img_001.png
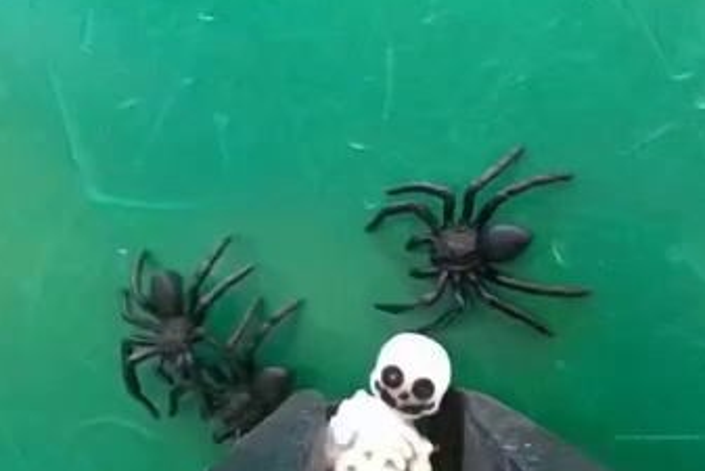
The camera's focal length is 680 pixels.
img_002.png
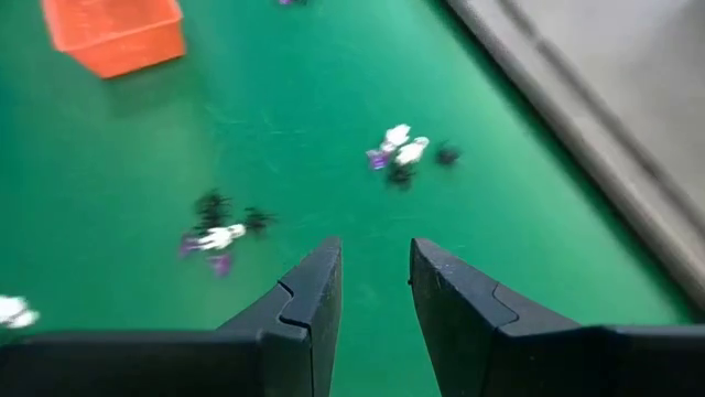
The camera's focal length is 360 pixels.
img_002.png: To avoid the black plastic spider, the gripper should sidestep right.
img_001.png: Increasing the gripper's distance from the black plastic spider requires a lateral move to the right.
